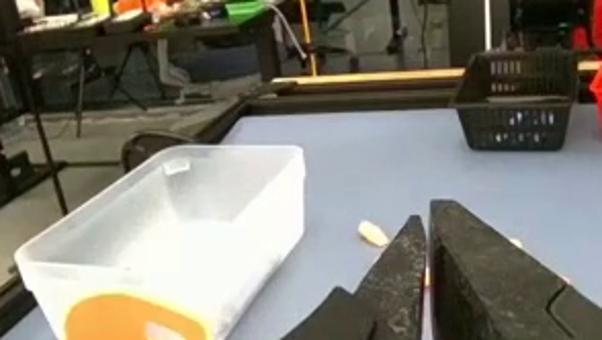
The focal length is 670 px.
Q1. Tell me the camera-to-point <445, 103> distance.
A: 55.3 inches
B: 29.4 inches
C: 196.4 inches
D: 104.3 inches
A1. B

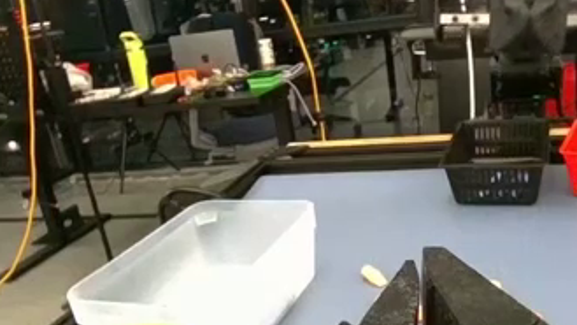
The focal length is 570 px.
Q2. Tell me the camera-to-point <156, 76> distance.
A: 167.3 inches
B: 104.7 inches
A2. B

